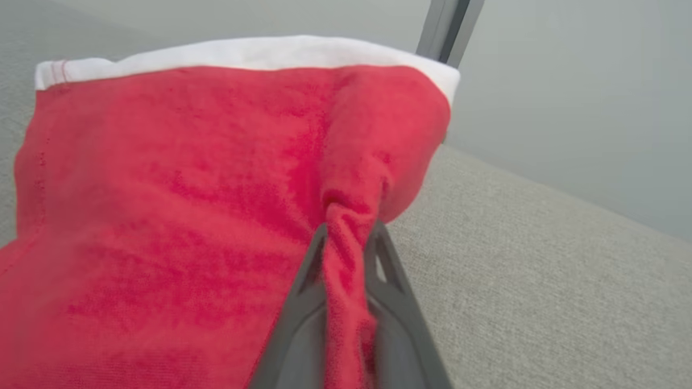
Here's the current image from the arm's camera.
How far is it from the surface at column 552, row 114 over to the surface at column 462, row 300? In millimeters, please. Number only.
473
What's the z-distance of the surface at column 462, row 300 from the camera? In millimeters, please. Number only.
184
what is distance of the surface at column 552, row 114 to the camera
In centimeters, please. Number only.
56.1
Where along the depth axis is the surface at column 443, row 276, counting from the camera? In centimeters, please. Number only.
19.4
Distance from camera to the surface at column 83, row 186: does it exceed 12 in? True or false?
false
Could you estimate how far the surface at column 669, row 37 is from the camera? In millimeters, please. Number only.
460
